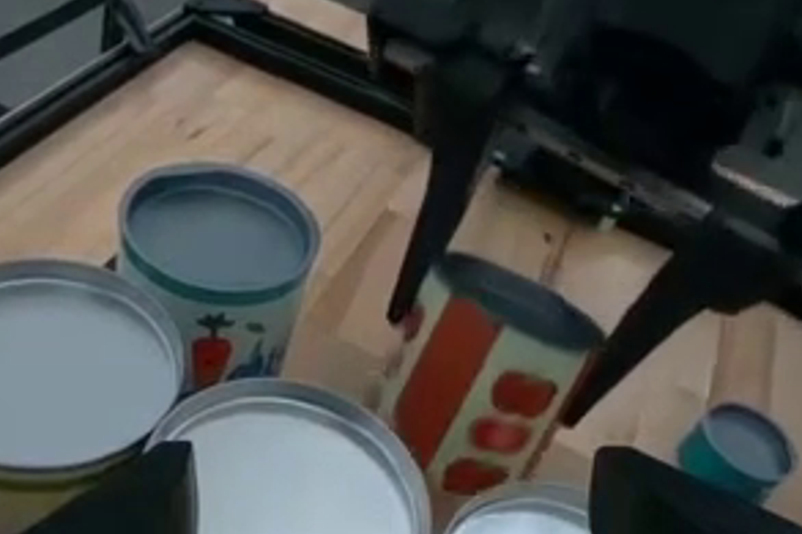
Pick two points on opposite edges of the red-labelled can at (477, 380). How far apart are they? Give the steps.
Real size ~ 5.4 cm
Opposite edges: (408, 342), (555, 422)
Size in the image = sqrt((555 - 408)**2 + (422 - 342)**2) = 167 px
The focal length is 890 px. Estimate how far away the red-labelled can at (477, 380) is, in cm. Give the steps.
Depth = focal length * real size / size in the image = 890 * 5.4 / 167 = 28.8 cm
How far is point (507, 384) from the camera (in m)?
0.277
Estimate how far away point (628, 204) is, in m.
0.761
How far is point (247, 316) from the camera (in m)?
0.246
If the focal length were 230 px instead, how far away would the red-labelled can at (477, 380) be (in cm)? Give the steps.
Depth = focal length * real size / size in the image = 230 * 5.4 / 167 = 7.4 cm
